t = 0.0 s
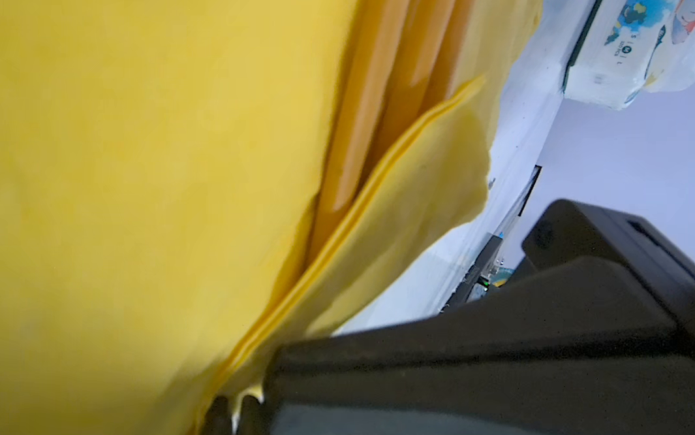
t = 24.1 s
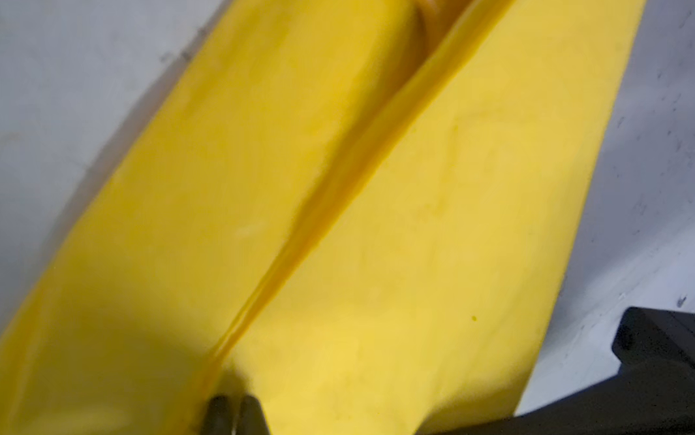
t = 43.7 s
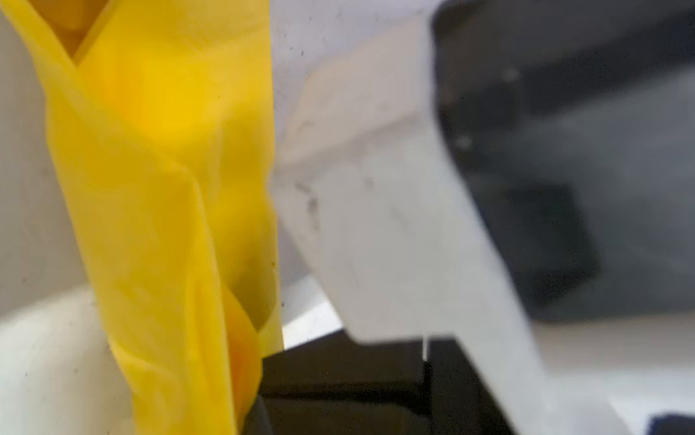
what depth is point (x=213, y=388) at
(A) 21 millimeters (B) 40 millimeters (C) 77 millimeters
C
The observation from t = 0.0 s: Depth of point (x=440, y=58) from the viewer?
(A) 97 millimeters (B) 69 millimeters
A
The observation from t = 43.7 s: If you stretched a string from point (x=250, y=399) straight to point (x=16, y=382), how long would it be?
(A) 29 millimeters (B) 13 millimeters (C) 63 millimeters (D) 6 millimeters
C
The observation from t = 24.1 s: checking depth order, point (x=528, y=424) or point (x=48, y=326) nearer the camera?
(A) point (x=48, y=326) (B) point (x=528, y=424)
A
